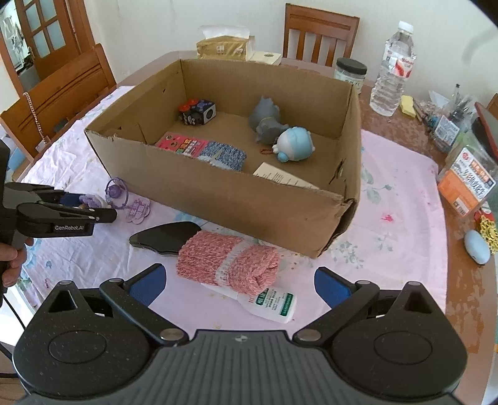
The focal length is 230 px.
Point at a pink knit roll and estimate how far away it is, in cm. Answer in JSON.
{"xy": [215, 259], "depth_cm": 18.9}
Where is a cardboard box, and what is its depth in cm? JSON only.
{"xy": [299, 220], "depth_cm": 18.4}
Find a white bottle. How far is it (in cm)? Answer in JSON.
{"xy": [398, 59], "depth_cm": 28.5}
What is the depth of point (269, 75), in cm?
29.3
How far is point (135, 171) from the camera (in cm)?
22.9
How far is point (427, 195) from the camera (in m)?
0.27
